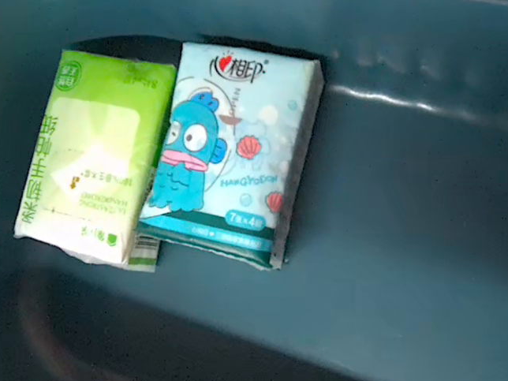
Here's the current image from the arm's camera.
Operator: The light green pack located at [106, 108] — real length, in meters? A rough figure will do. Leave out the unit.
Robot: 0.07
Operator: Please tell me the depth of the light green pack located at [106, 108] as seen from the camera. (Unit: meters) A rough figure will do. Leave out the unit.
Robot: 0.20
